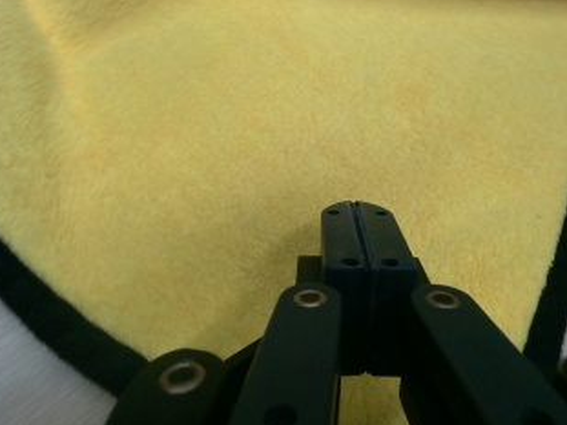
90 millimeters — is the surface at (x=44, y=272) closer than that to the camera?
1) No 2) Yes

1)

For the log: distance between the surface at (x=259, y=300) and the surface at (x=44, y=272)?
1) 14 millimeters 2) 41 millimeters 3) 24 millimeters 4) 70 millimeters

4)

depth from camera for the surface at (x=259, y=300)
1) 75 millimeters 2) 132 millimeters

2)

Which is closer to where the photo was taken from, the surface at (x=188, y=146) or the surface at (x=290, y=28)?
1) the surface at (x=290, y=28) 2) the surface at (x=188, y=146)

2)

